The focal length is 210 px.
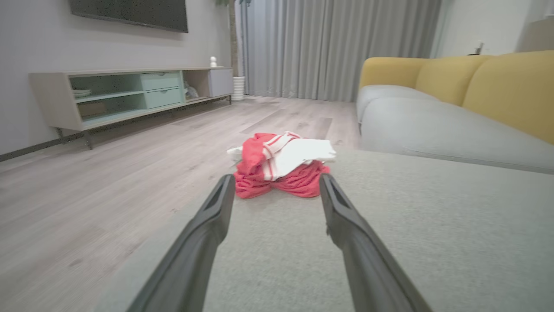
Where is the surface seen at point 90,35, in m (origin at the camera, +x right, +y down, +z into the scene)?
(-1.491, -1.037, 1.598)

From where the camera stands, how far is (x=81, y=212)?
2.747ft

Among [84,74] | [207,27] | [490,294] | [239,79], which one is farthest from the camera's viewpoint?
[239,79]

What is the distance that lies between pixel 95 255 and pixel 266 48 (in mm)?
3872

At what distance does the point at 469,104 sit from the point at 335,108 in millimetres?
1759

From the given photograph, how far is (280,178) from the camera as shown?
1.055ft

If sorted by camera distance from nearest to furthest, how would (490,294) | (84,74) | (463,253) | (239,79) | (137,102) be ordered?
1. (490,294)
2. (463,253)
3. (84,74)
4. (137,102)
5. (239,79)

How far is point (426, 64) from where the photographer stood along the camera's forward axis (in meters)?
2.20

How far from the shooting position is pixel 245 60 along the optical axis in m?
3.89

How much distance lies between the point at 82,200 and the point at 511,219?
1.34 meters

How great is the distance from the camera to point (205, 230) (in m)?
0.07

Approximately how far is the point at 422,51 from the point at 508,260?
3915mm

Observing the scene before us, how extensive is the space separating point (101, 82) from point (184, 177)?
1352 millimetres

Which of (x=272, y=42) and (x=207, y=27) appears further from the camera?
(x=272, y=42)

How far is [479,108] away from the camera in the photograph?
118.5 centimetres

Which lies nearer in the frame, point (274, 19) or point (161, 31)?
point (161, 31)

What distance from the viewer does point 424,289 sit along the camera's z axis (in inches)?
7.21

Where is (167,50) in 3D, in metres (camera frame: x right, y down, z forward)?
(-1.230, -1.291, 2.323)

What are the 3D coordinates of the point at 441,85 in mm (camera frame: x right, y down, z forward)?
(1384, -672, 1732)

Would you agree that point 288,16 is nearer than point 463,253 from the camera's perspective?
No

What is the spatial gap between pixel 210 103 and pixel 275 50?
1549mm

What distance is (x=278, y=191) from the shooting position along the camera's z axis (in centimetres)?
32.4

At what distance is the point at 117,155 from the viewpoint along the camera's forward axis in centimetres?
136.2
